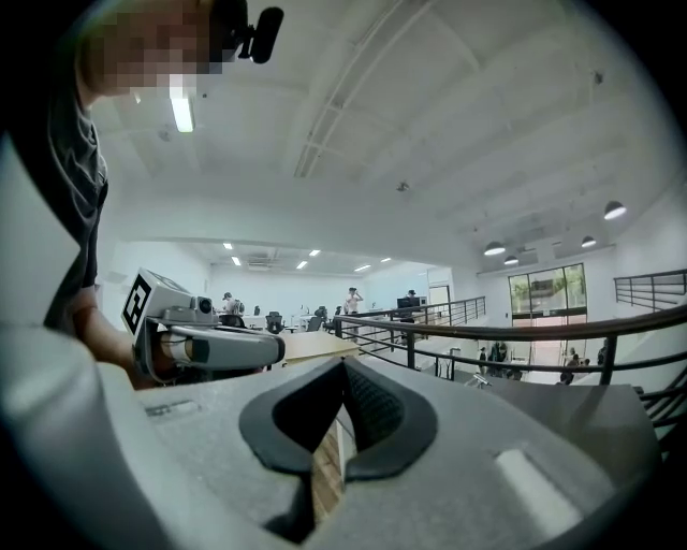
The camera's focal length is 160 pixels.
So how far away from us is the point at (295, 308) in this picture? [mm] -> Close to 5692 millimetres.
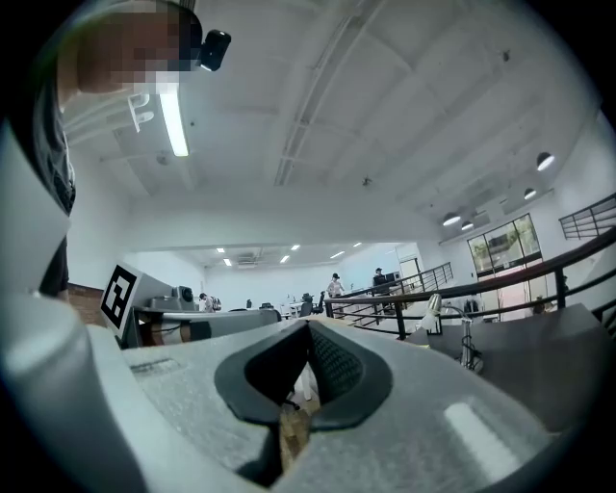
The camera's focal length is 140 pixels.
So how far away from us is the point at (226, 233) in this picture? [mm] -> Close to 2210 millimetres.
